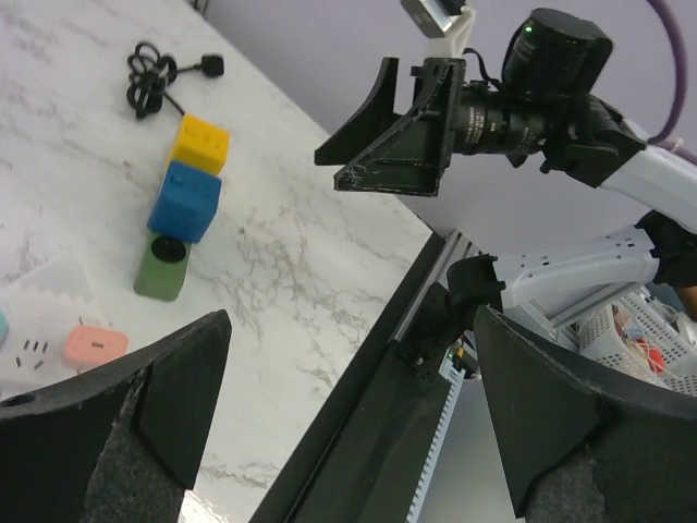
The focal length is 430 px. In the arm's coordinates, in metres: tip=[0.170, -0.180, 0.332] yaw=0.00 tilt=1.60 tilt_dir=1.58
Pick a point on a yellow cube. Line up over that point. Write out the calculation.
Yellow cube: pixel (199, 146)
Where the gripper would land: (160, 505)
Offset right in the picture ≈ -0.074 m (as if seen from straight overhead; perspective puts the point's pixel right of the landing spot)
Offset up in the picture ≈ 0.351 m
Picture right, in the arm's axes = (cos(yaw), sin(yaw)) = (cos(0.00), sin(0.00)) = (1.000, 0.000)
Picture up, in the arm's axes = (-sin(yaw), cos(yaw)) = (0.000, 1.000)
Move = offset right · picture right + offset up · picture up = -0.074 · (1.000, 0.000) + 0.351 · (0.000, 1.000) = (-0.074, 0.351) m
Target = tip + move = (0.170, -0.180) + (-0.074, 0.351) = (0.096, 0.171) m
Distance to move = √((-0.074)² + 0.351²) = 0.359 m
Lined up already (within 0.02 m)? 0.359 ≥ 0.02, so no
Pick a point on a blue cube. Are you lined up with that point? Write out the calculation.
Blue cube: pixel (185, 207)
Where the gripper would land: (160, 505)
Offset right in the picture ≈ -0.064 m (as if seen from straight overhead; perspective puts the point's pixel right of the landing spot)
Offset up in the picture ≈ 0.255 m
Picture right, in the arm's axes = (cos(yaw), sin(yaw)) = (cos(0.00), sin(0.00)) = (1.000, 0.000)
Picture up, in the arm's axes = (-sin(yaw), cos(yaw)) = (0.000, 1.000)
Move = offset right · picture right + offset up · picture up = -0.064 · (1.000, 0.000) + 0.255 · (0.000, 1.000) = (-0.064, 0.255) m
Target = tip + move = (0.170, -0.180) + (-0.064, 0.255) = (0.106, 0.075) m
Distance to move = √((-0.064)² + 0.255²) = 0.263 m
Lined up (within 0.02 m)? 0.263 ≥ 0.02, so no
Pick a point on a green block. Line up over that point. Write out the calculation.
Green block: pixel (160, 277)
Where the gripper would land: (160, 505)
Offset right in the picture ≈ -0.063 m
Offset up in the picture ≈ 0.202 m
Picture right, in the arm's axes = (cos(yaw), sin(yaw)) = (cos(0.00), sin(0.00)) = (1.000, 0.000)
Picture up, in the arm's axes = (-sin(yaw), cos(yaw)) = (0.000, 1.000)
Move = offset right · picture right + offset up · picture up = -0.063 · (1.000, 0.000) + 0.202 · (0.000, 1.000) = (-0.063, 0.202) m
Target = tip + move = (0.170, -0.180) + (-0.063, 0.202) = (0.107, 0.022) m
Distance to move = √((-0.063)² + 0.202²) = 0.212 m
Lined up already (within 0.02 m)? 0.212 ≥ 0.02, so no
